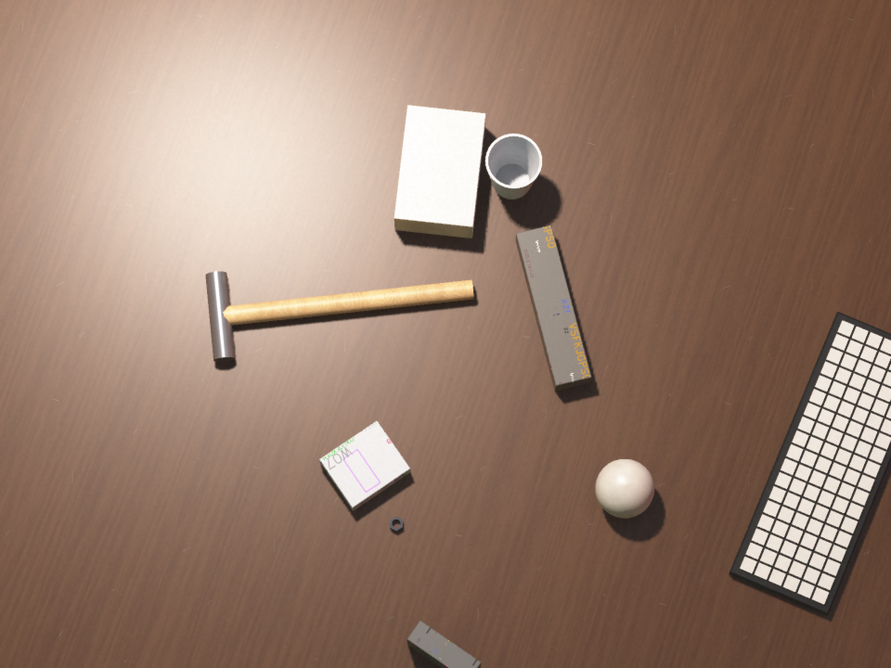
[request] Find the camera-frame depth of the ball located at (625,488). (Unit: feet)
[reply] 10.9 ft
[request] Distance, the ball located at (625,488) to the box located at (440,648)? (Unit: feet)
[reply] 1.0 ft
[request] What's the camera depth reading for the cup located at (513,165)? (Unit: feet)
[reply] 11.4 ft
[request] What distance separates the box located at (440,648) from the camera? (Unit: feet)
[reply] 10.7 ft
